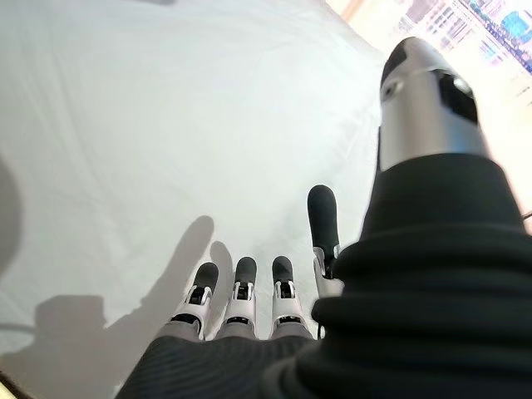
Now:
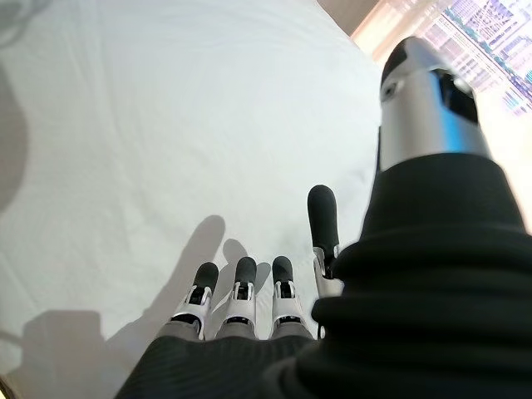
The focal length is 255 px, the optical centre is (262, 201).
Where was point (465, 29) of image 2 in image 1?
out of view
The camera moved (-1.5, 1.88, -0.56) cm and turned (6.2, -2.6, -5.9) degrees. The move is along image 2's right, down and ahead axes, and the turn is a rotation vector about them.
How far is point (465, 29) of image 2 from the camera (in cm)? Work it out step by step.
Match in image 1: out of view, so can't triangulate
Estimated depth ≈ 172.7 cm
